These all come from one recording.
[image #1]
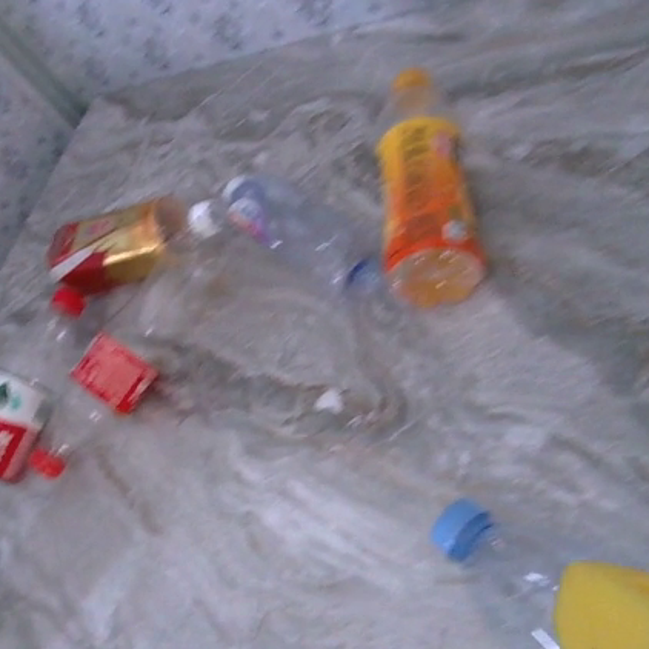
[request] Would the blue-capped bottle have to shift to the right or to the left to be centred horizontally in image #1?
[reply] left
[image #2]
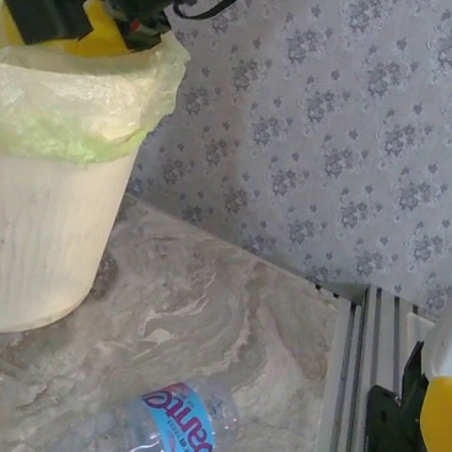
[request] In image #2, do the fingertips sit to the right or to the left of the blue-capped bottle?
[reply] right
